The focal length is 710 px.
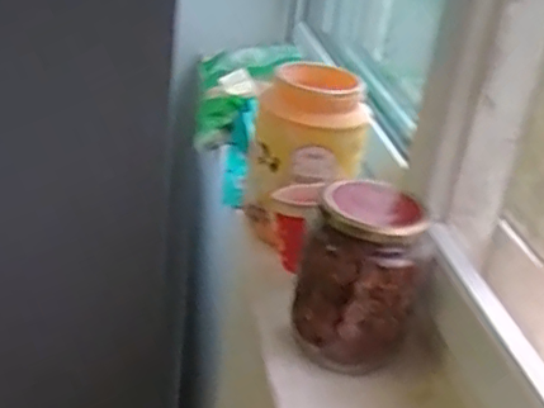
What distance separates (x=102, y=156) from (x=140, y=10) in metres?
0.17

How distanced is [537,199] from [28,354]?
1.478 feet

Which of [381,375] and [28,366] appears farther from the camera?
[28,366]

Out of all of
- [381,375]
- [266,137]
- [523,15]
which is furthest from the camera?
[266,137]

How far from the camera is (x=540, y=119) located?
0.52m

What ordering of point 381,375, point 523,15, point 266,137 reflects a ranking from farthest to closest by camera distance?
point 266,137, point 381,375, point 523,15

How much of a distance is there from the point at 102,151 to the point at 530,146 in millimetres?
325

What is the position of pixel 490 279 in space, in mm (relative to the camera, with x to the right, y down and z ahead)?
(177, 61, 586)

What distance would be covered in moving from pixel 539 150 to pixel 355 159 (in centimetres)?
17.7

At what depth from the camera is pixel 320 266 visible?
528mm

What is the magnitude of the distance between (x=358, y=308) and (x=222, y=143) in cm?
41.5

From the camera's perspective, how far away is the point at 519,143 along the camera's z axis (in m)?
0.53

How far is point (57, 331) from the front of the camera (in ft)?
2.08

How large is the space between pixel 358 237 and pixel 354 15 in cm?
63.9

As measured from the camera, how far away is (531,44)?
1.617 feet

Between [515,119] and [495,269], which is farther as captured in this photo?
[495,269]

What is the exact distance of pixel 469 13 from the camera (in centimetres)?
50.5

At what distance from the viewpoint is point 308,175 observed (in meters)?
0.65

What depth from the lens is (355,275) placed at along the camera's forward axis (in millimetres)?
500

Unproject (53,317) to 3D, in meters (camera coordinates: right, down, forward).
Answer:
(-0.193, 0.101, 0.624)

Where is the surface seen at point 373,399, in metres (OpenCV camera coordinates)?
(0.074, 0.144, 0.528)

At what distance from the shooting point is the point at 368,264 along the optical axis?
1.620ft

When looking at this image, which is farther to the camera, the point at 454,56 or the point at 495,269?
the point at 495,269
